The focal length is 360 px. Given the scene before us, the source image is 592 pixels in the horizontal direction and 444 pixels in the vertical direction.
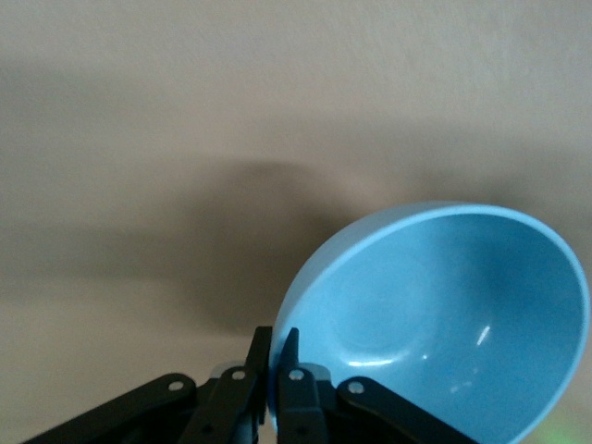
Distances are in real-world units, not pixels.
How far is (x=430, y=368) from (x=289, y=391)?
0.368 feet

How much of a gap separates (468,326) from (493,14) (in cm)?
18.0

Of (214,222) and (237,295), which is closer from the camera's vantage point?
(214,222)

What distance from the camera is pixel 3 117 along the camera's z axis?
0.192m

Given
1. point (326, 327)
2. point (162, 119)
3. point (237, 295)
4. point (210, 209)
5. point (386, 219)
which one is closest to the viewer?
point (386, 219)

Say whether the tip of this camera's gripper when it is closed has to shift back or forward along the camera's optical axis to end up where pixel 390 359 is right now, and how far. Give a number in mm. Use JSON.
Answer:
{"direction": "forward", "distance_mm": 31}

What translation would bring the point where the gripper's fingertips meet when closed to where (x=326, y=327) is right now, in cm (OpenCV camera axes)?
(2.4, -1.0, 1.9)

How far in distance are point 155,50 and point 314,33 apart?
87 millimetres

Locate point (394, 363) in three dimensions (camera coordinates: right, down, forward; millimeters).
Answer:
(52, 75, 194)

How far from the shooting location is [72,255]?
0.230 metres

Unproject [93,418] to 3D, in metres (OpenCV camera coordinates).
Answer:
(-0.055, 0.052, 0.095)

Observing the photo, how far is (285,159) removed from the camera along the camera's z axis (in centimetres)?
22.6

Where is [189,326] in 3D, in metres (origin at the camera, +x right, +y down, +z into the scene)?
(-0.082, 0.075, 0.267)

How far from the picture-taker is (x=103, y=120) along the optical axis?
20.0cm

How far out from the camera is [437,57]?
0.214 meters

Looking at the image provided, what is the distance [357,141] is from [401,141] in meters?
0.030

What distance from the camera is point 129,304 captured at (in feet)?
0.825

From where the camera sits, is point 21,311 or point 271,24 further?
point 21,311

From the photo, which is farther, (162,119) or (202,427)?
(162,119)

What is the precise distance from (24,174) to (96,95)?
64 millimetres

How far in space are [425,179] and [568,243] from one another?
14.9 centimetres

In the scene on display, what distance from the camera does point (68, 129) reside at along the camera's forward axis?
199 millimetres

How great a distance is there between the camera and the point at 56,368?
26.4 cm

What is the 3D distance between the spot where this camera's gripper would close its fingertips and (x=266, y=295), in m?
0.103

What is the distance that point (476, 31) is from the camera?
0.694 feet

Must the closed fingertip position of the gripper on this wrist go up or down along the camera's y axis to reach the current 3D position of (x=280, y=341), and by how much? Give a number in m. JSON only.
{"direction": "up", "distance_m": 0.019}

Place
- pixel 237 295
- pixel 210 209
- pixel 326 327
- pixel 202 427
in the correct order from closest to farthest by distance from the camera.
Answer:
pixel 202 427 < pixel 326 327 < pixel 210 209 < pixel 237 295
